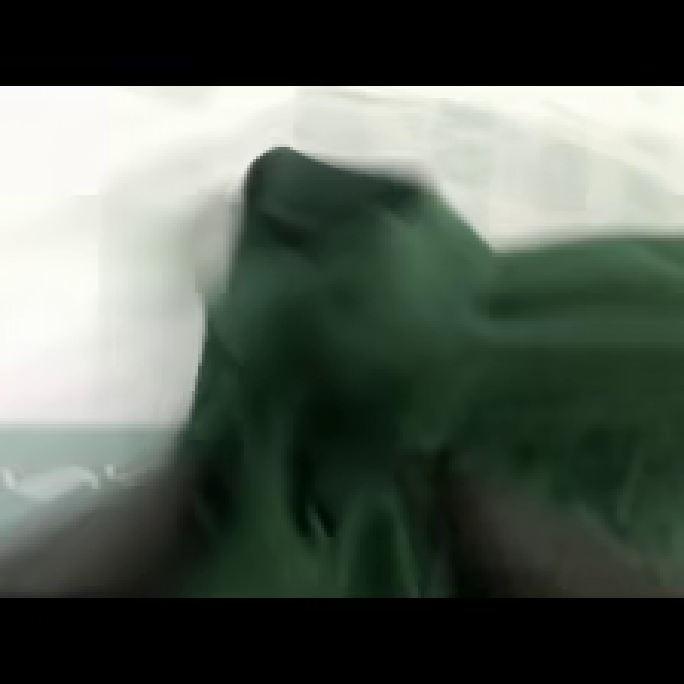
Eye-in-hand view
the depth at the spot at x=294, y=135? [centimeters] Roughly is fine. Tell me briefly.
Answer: 30 cm.
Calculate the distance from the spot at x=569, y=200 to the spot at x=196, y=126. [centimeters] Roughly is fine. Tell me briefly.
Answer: Close to 22 cm.
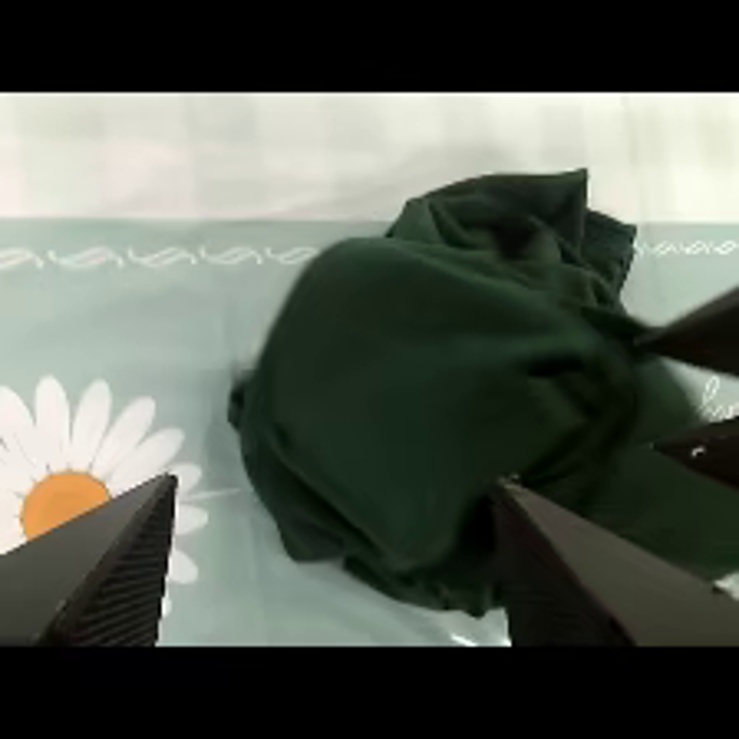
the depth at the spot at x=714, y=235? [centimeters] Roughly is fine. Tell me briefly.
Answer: 56 cm.
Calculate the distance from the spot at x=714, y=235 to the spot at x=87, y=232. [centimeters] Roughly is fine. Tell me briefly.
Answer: Close to 43 cm.
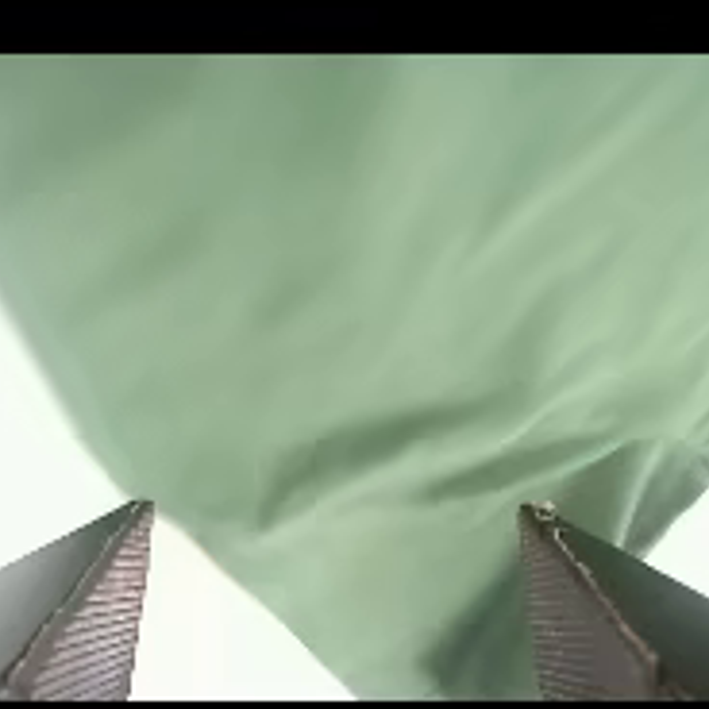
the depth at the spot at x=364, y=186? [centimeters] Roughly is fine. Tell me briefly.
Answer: 21 cm.
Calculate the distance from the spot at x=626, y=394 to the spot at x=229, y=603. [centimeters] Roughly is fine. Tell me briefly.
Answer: Close to 15 cm.
